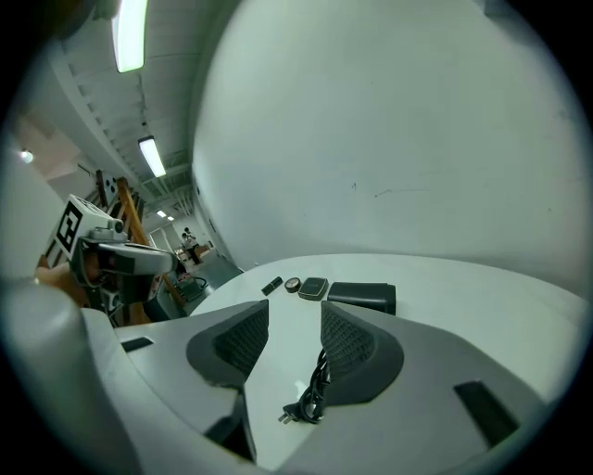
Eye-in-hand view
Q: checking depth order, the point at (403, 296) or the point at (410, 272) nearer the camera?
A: the point at (403, 296)
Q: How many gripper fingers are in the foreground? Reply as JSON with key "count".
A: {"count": 2}
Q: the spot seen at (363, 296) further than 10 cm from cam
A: yep
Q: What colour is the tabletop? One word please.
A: White
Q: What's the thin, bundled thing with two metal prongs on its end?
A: A power cord
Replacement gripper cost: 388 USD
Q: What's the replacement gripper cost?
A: The replacement gripper costs 388 USD.
